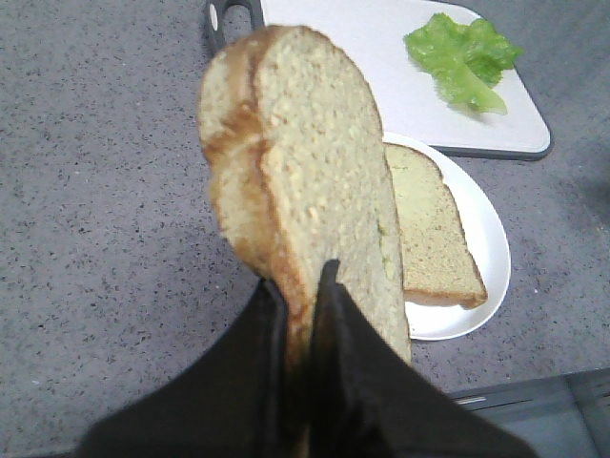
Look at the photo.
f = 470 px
[request] Tell me the distance between the camera and the thick bread slice located at x=315, y=162.
a) 19.3 centimeters b) 29.4 centimeters c) 12.7 centimeters
[reply] c
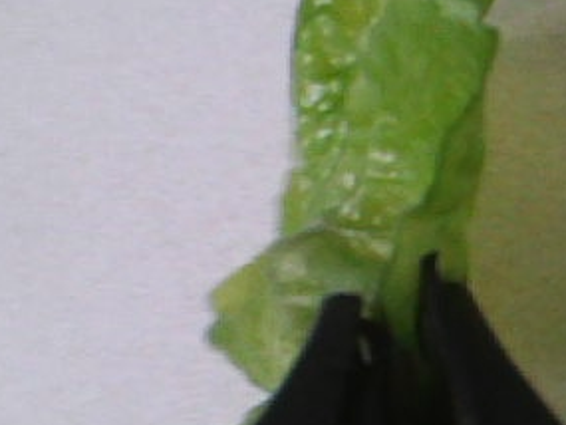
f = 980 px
[request] Tell me the distance between the camera and the surface at x=332, y=40.
a) 7.4 centimeters b) 10.4 centimeters c) 14.6 centimeters
[reply] c
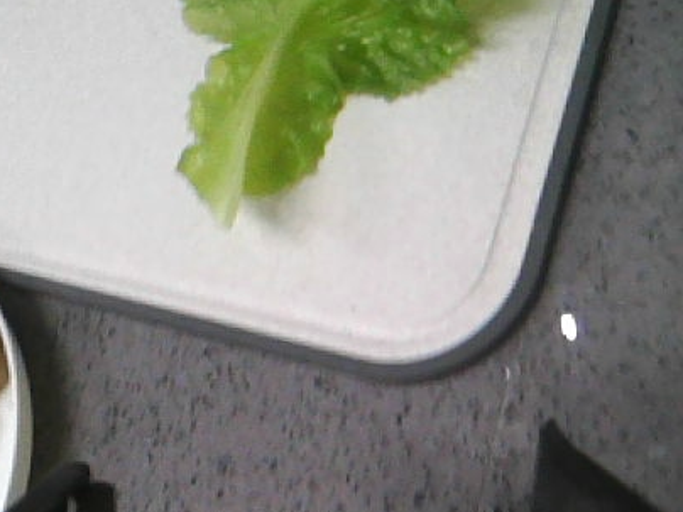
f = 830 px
[request] Tell me the distance between the camera and the lettuce located at x=340, y=19.
a) 45.6 centimeters b) 18.5 centimeters c) 29.1 centimeters
[reply] c
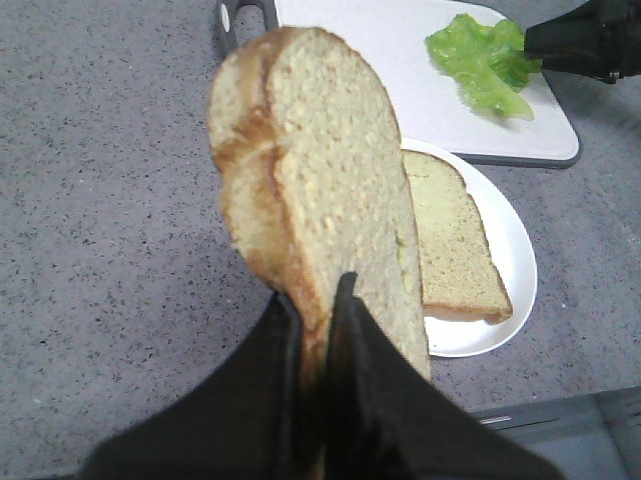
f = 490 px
[request] Tell me the distance between the camera and the thick bread located at x=321, y=200.
a) 5.9 centimeters b) 12.0 centimeters
[reply] b
